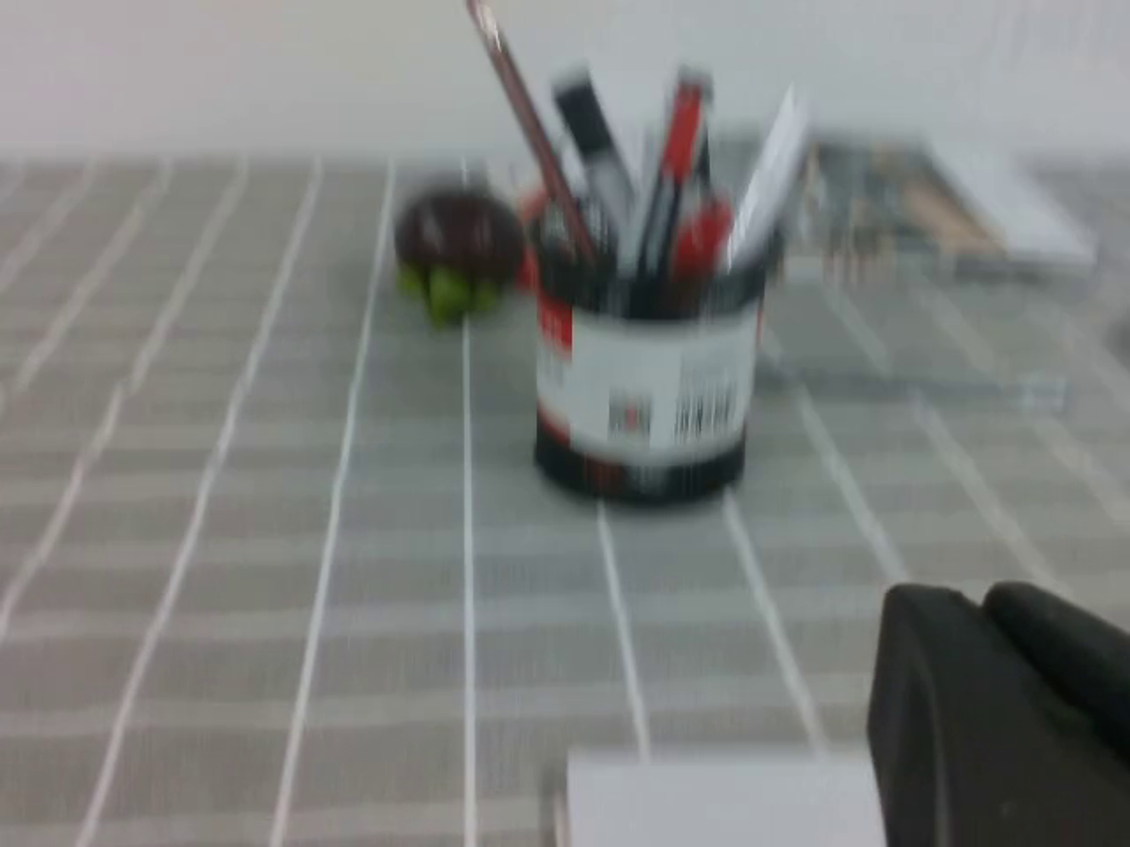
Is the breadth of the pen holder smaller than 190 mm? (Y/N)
Y
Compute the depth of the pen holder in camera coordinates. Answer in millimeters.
It's roughly 356 mm from the lens.
